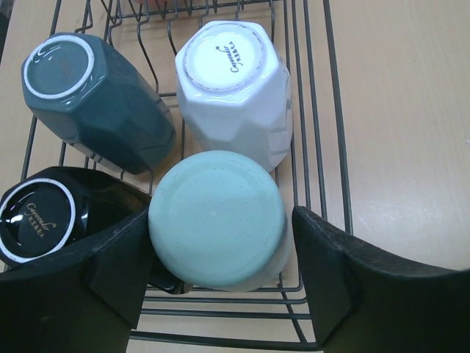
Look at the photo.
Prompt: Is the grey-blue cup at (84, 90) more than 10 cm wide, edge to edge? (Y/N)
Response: N

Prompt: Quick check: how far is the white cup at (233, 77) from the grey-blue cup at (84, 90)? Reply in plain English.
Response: Somewhere around 9.3 cm.

